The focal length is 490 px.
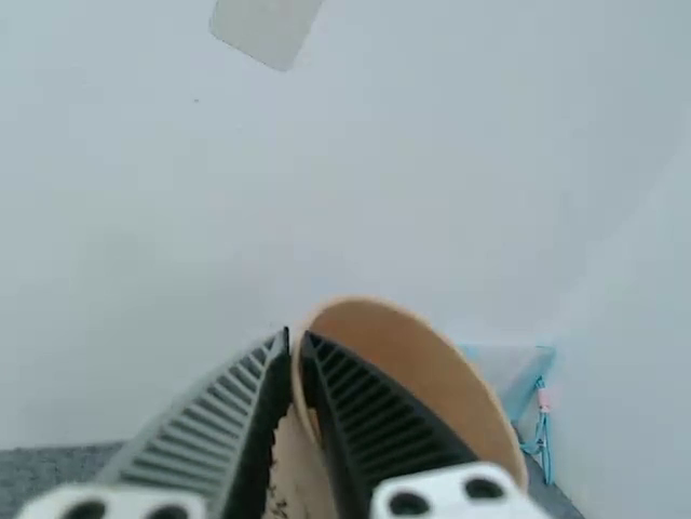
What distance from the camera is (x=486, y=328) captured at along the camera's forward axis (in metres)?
0.620

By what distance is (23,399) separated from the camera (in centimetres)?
35.8

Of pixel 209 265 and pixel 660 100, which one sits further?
pixel 660 100

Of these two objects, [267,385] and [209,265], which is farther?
[209,265]

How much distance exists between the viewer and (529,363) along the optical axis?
0.681 meters

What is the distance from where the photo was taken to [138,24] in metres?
0.276

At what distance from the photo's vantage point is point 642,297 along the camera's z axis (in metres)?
0.601

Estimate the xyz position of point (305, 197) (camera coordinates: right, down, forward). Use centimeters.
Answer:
(-3.2, -5.1, 39.2)

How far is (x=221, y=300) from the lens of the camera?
40.4 cm

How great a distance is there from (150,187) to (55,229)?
0.064 m

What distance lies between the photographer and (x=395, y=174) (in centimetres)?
42.2

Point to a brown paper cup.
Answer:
[421,378]

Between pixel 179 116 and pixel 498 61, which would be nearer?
pixel 179 116

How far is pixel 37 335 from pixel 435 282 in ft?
1.191

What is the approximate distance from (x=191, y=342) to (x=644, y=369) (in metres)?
0.527

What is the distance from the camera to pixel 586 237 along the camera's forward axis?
62.4 centimetres

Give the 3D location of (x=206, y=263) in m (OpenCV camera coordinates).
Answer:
(-0.107, 0.002, 0.380)

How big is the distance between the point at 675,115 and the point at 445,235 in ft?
1.115
